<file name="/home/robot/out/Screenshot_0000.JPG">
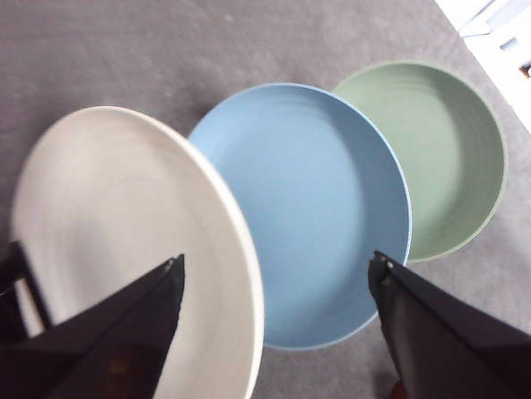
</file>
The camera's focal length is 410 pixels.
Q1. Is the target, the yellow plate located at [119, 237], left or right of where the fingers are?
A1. My answer: left.

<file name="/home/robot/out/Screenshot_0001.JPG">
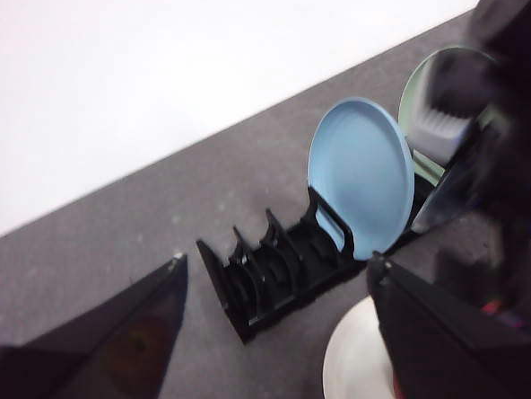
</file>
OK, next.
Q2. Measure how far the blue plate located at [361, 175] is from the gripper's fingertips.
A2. The gap is 16.9 inches.

